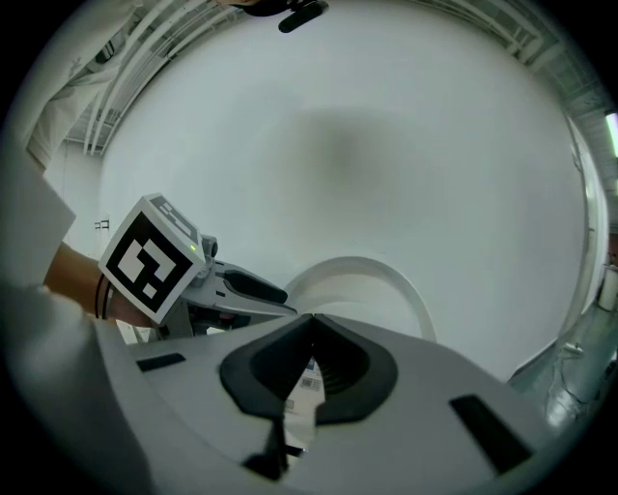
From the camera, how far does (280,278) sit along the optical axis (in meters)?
0.35

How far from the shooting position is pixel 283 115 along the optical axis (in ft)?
1.04

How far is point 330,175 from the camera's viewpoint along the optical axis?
0.31m

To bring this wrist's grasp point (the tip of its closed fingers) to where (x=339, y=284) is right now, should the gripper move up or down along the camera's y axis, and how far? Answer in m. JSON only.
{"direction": "down", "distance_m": 0.030}

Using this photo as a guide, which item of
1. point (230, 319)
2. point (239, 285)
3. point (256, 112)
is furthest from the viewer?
point (256, 112)

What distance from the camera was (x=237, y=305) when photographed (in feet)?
0.38

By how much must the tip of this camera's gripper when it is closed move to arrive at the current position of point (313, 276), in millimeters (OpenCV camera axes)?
(10, 11, 171)

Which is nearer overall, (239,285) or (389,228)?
(239,285)

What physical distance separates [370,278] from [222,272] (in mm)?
260

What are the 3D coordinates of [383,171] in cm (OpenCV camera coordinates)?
(16.3, -16.5, 29.2)

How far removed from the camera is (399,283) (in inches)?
9.93

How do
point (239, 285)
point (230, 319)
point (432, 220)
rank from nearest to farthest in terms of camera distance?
point (230, 319)
point (239, 285)
point (432, 220)

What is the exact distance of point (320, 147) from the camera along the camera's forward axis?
31.2cm

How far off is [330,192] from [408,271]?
25.7 centimetres

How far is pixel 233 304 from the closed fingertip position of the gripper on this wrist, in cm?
6.5

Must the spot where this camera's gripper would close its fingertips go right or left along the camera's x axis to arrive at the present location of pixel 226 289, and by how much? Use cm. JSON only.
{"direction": "left", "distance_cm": 7.7}

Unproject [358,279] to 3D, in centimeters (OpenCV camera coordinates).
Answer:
(9.5, 7.3, 28.3)

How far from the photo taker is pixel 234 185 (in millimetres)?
360

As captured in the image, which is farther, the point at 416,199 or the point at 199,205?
the point at 199,205

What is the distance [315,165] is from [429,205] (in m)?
0.28

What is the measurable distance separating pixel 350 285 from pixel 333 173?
250mm

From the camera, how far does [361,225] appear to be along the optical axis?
1.022 ft

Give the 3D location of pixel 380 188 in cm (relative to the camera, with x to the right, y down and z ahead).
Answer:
(15.4, -12.5, 29.6)

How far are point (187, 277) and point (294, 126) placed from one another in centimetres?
40.7

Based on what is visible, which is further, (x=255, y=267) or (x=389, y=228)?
(x=255, y=267)

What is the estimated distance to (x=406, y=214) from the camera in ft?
0.95

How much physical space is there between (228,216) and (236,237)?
66 millimetres
